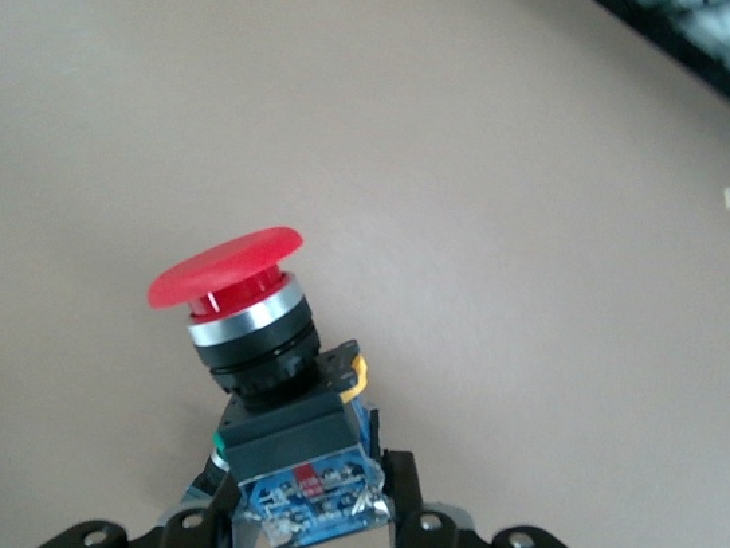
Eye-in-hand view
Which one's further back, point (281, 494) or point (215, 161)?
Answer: point (215, 161)
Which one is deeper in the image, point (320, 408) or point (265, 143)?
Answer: point (265, 143)
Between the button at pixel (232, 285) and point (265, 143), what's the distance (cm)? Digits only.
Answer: 27.9
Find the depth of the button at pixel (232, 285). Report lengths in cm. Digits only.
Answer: 11.8
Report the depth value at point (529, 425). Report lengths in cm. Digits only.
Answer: 36.7
